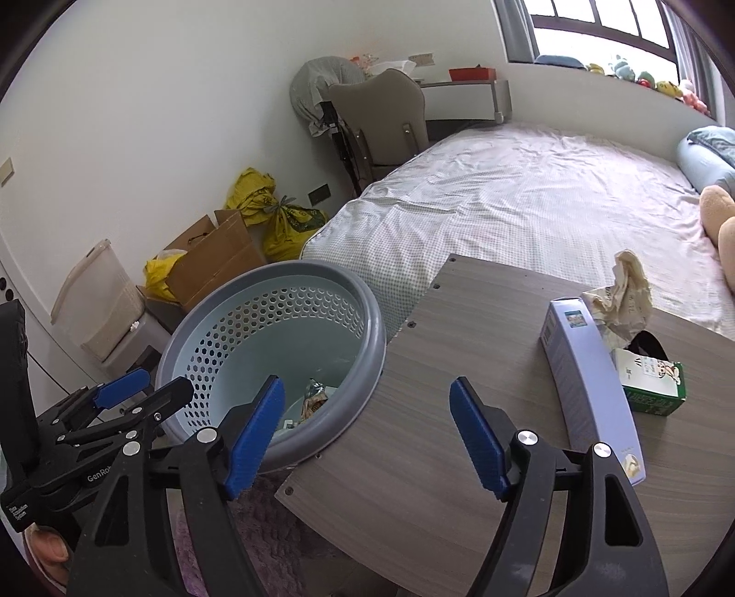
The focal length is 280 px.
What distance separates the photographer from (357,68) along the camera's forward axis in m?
1.113

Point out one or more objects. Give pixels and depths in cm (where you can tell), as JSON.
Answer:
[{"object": "green-and-white carton", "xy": [653, 380]}, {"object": "grey perforated basket", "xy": [367, 317], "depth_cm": 25.5}, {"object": "wooden table", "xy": [413, 413], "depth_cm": 20.3}, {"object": "long blue box", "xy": [591, 386], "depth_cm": 13.2}, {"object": "crumpled paper", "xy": [620, 298]}]

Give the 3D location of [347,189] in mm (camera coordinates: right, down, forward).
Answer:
(-135, -790, 1783)

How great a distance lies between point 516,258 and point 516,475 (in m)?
0.443

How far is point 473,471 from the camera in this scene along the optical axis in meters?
0.158

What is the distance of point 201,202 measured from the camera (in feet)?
3.531

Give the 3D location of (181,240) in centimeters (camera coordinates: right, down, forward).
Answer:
(-83.6, -29.7, 103.8)

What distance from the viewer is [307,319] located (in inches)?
15.90

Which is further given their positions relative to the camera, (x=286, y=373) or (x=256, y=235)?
(x=256, y=235)

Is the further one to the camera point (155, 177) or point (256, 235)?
point (256, 235)

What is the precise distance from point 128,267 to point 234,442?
4.258 feet

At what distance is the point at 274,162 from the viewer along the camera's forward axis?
1306 mm

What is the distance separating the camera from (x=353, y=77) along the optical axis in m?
1.124

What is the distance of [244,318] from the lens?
380 millimetres

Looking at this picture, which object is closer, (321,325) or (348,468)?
(348,468)

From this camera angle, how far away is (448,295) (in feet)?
0.926

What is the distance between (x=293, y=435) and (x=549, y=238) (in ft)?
1.714

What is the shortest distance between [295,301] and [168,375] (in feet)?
0.661
